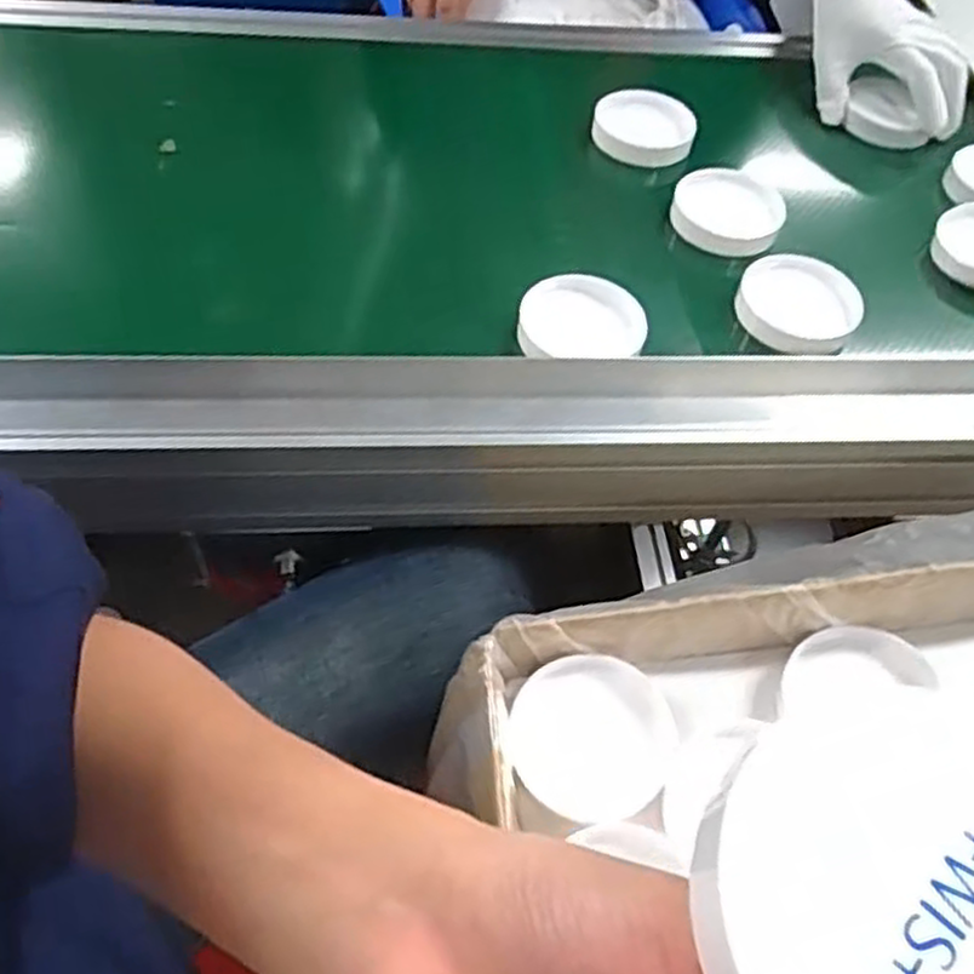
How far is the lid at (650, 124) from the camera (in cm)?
69.7
